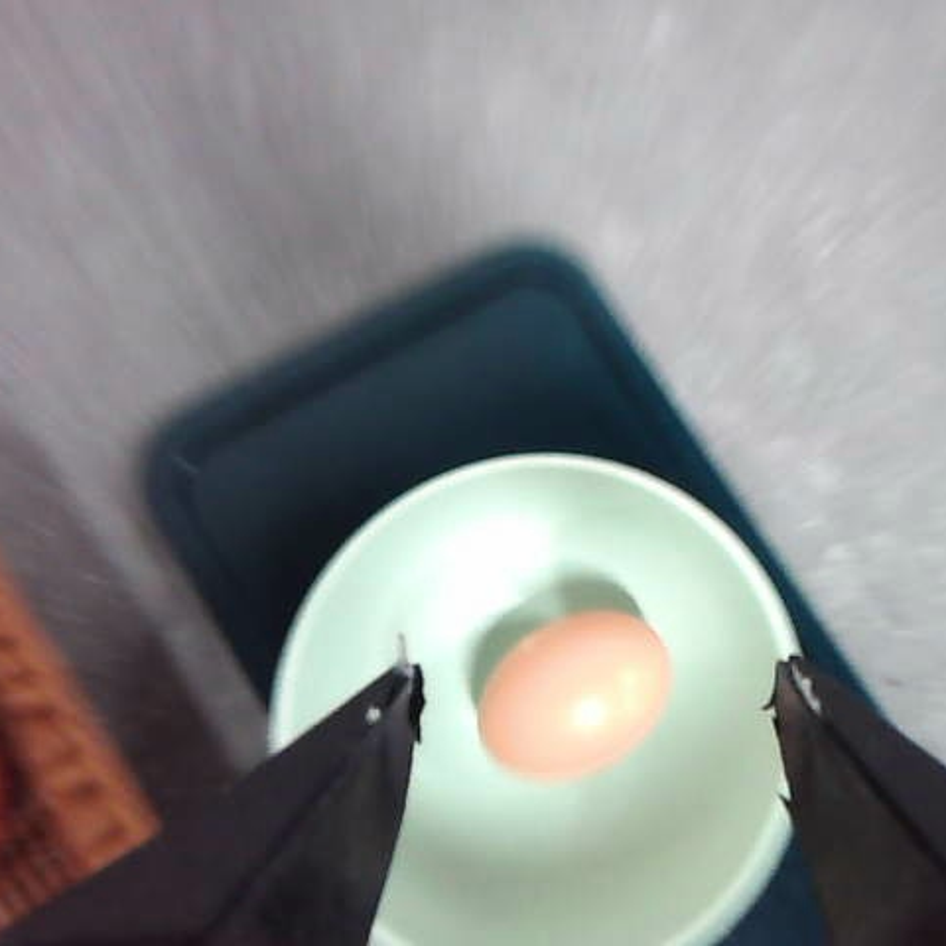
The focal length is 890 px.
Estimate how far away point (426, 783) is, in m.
0.275
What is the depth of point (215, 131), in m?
0.323
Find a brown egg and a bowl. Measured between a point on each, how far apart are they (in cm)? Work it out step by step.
Brown egg: pixel (574, 698), depth ≈ 26.6 cm
Bowl: pixel (653, 848), depth ≈ 26.2 cm
Gap across the image ≈ 4.8 cm
Depth gap = 26.6 - 26.2 = 0.4 cm
Straight-line distance = √(gap across the image² + depth gap²) = √(4.8² + 0.4²) = 4.8 cm
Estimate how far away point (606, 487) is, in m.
0.257
